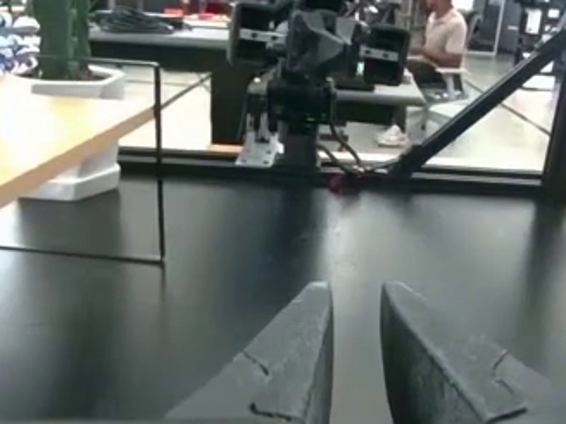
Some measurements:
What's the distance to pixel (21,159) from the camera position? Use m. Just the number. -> 0.315
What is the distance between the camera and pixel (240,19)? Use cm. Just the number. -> 55.6
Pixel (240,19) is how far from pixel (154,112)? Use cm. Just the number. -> 15.1
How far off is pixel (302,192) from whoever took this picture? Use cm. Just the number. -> 72.1
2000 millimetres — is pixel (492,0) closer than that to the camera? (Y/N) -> N
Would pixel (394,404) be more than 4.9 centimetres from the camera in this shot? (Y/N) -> Y
